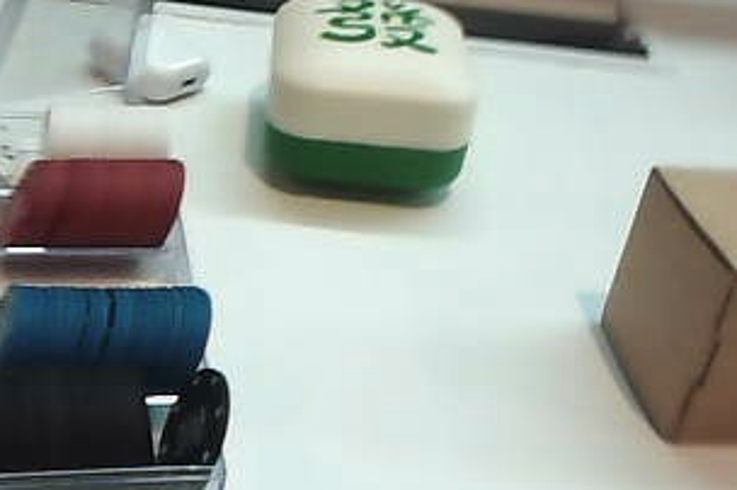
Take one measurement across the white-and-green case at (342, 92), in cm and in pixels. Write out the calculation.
Physical size ≈ 8.2 cm
Edge pixels: (268, 85), (473, 106)
Apparent size = √((473 − 268)² + (106 − 85)²) = 206 px
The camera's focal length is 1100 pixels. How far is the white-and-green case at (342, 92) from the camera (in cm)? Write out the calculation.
Depth = focal length × physical size / apparent size = 1100 × 8.2 / 206 = 43.8 cm
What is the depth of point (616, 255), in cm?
44.6
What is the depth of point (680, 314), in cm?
34.8
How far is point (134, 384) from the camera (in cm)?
29.6
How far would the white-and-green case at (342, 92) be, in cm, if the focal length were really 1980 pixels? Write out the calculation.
Depth = focal length × physical size / apparent size = 1980 × 8.2 / 206 = 78.8 cm
